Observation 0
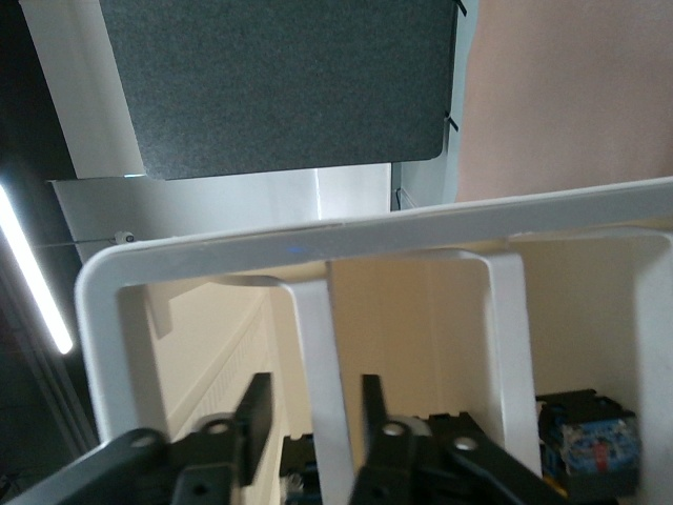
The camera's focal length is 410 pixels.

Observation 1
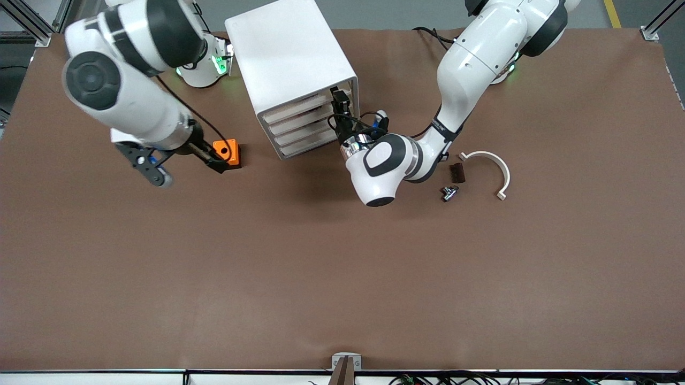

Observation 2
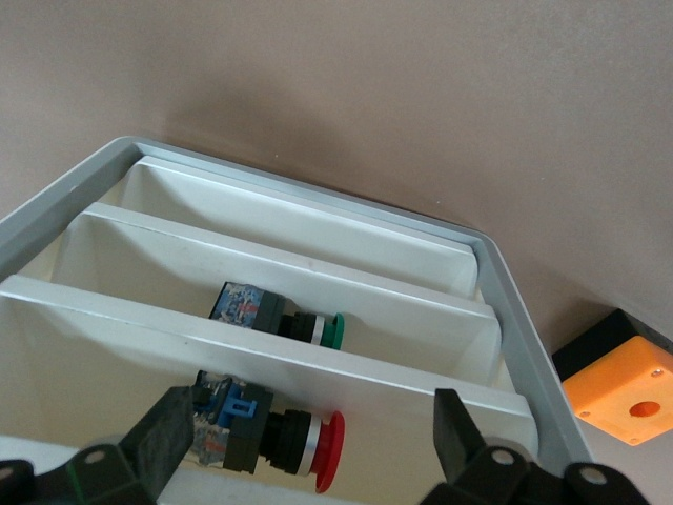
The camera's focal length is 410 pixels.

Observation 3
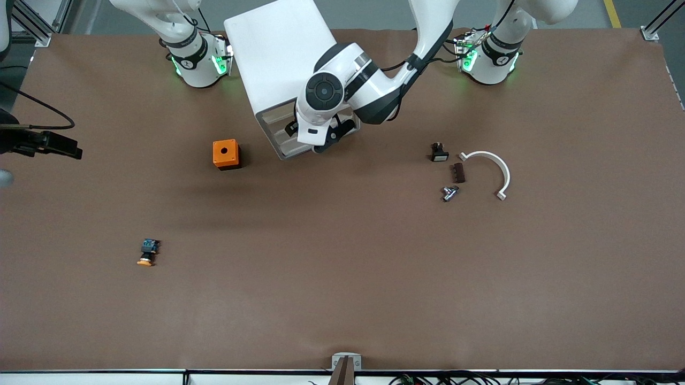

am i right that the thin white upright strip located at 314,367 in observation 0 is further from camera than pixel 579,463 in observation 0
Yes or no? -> No
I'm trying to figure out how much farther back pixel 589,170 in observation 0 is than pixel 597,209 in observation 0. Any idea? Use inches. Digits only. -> 7.4
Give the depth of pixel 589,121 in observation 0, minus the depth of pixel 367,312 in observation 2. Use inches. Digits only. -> 2.4
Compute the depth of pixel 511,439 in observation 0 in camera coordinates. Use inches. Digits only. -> 5.7
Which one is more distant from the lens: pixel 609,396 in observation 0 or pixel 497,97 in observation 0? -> pixel 497,97 in observation 0
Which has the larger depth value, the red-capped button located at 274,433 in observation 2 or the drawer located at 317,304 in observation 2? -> drawer
